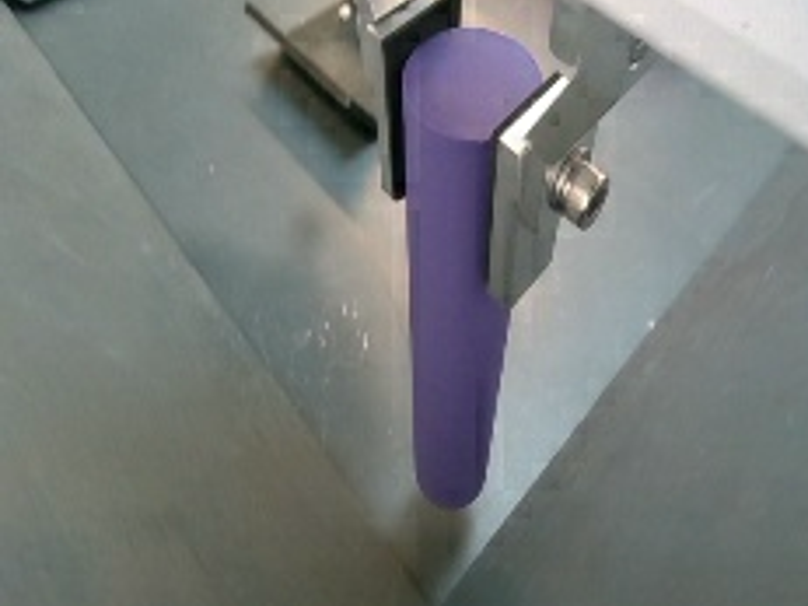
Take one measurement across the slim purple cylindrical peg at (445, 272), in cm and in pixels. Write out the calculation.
Physical size ≈ 14.2 cm
Edges: (418, 478), (478, 30)
Size in pixels = √((478 − 418)² + (478 − 30)²) = 452 px
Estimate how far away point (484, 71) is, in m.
0.13
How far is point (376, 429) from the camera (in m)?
0.28
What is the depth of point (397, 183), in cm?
14.9
